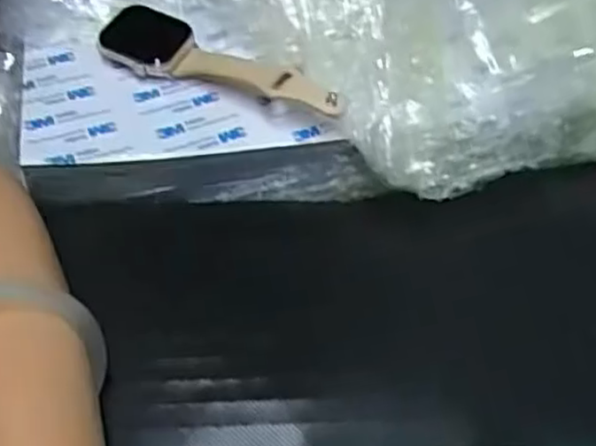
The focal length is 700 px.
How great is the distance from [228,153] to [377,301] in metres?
0.14

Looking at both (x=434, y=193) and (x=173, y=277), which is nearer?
(x=434, y=193)

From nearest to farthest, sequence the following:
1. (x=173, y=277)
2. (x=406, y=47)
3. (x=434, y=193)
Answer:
(x=434, y=193) → (x=406, y=47) → (x=173, y=277)

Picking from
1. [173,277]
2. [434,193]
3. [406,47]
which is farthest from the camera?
[173,277]

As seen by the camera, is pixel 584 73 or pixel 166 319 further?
pixel 166 319

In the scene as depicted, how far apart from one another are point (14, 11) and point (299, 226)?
0.18m

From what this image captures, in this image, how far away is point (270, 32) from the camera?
349 millimetres

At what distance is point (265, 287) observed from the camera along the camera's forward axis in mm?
387

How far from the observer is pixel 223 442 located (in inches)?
9.89

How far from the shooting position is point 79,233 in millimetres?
341

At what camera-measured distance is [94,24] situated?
358 millimetres

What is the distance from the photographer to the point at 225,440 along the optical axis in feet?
0.82

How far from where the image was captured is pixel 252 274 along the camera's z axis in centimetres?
38.0

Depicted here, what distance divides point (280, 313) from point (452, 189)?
0.15 meters

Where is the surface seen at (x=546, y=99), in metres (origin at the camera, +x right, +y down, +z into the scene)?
(0.113, -0.056, 0.320)

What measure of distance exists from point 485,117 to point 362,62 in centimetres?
6.2

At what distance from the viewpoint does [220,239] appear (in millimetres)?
357

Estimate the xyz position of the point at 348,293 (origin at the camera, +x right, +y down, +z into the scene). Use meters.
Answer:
(0.029, 0.041, 0.398)

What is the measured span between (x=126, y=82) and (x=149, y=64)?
0.01 metres

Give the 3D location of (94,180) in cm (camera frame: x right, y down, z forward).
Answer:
(-9.1, -1.9, 31.4)

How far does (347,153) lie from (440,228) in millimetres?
87

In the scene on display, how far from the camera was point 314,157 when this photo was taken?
32.4 centimetres
